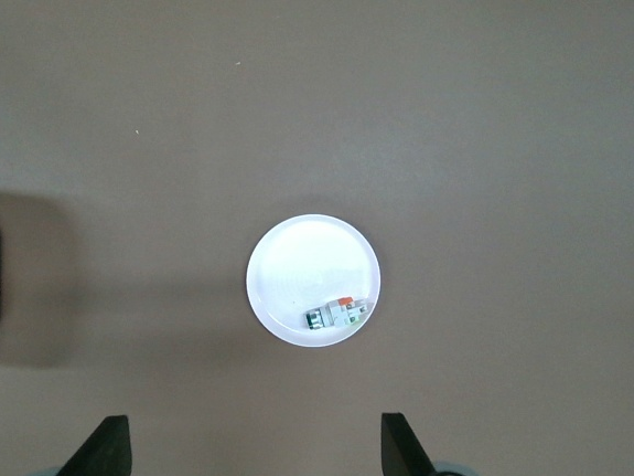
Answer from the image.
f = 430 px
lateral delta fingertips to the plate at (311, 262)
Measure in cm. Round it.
Right 5cm
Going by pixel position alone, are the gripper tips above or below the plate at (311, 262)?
Below
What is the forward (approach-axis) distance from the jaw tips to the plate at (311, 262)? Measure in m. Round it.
0.44m
